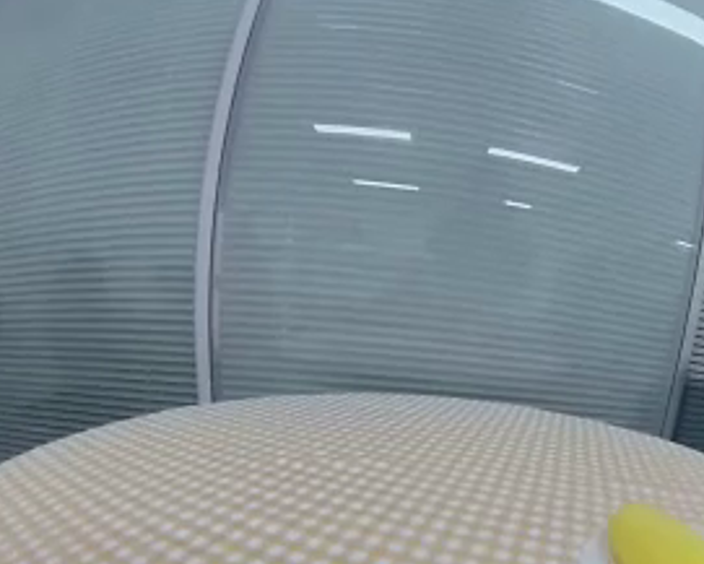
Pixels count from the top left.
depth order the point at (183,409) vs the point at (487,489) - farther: the point at (183,409)
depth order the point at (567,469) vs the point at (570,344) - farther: the point at (570,344)
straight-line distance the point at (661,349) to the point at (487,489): 70 cm
